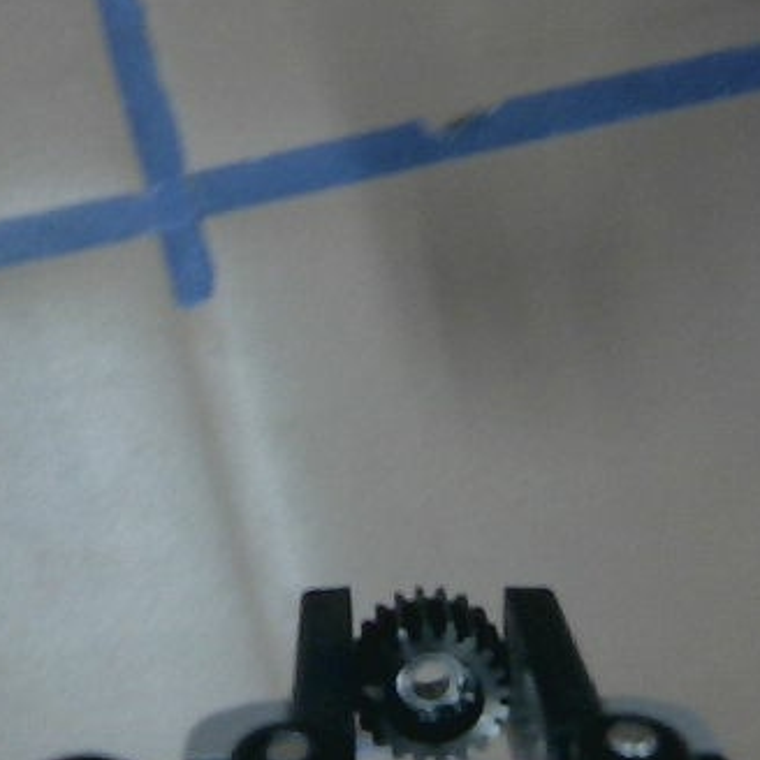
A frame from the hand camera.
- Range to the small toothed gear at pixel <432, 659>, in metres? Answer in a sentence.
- In this image, the depth of the small toothed gear at pixel <432, 659> is roughly 0.137 metres.
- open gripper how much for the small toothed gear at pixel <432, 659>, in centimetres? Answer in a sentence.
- The small toothed gear at pixel <432, 659> measures 1.8 centimetres across.
